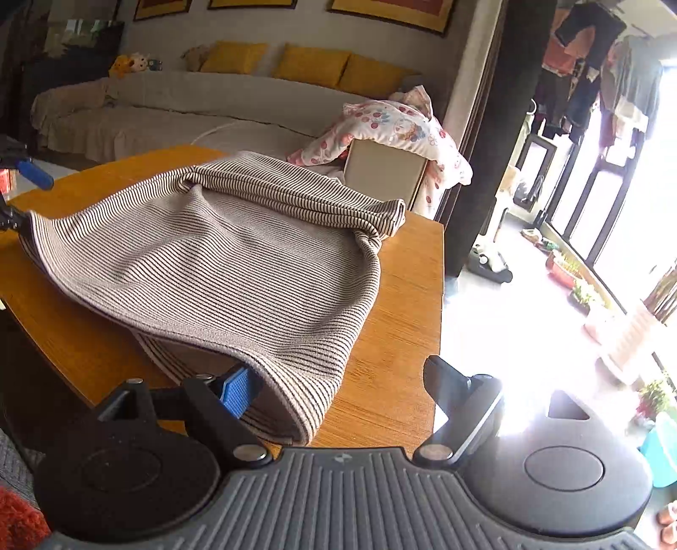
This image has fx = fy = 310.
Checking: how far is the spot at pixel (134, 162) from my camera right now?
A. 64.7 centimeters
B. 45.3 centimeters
B
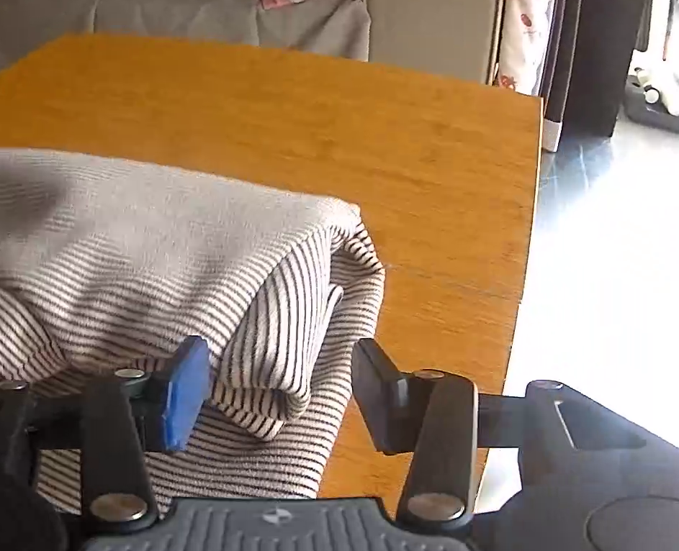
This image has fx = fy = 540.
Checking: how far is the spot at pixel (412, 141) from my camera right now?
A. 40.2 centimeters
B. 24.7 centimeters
A
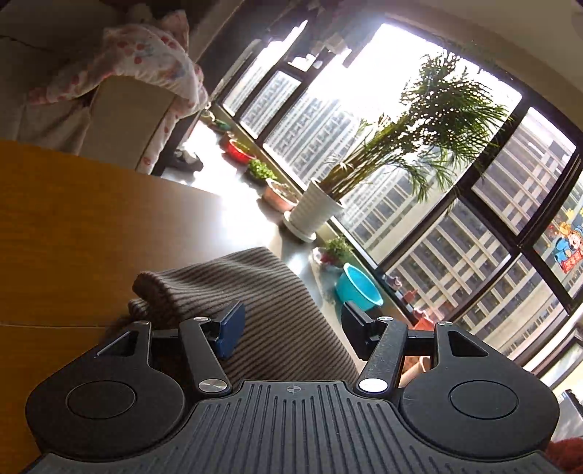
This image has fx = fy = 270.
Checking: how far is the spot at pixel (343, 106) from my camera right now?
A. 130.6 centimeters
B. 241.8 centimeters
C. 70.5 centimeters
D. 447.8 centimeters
B
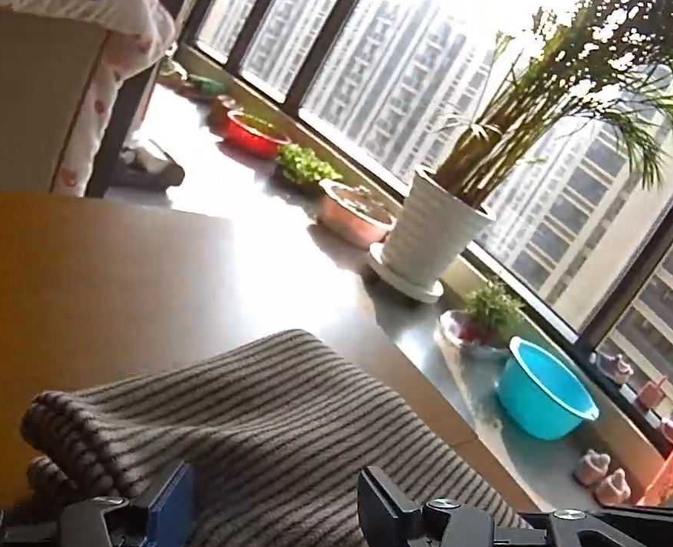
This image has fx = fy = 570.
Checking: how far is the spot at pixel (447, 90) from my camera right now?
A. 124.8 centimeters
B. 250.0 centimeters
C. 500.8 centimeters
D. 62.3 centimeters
B
